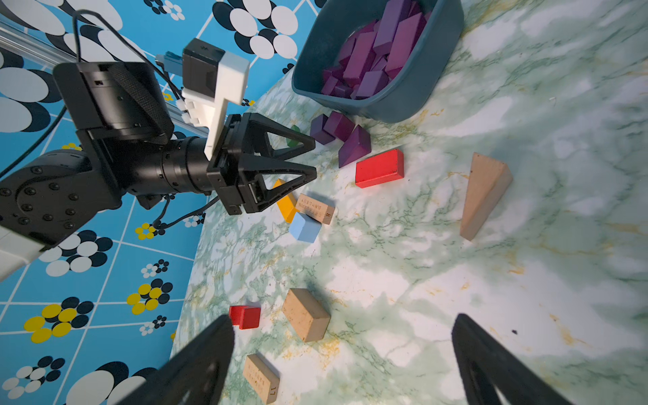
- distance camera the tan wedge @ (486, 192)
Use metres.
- 0.169 m
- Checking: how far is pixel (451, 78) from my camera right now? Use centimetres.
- 24.8 cm
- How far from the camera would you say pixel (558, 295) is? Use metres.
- 0.151 m
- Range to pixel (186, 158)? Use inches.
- 9.5 in
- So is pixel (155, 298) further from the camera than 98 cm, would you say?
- no
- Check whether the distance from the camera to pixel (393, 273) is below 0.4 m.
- yes
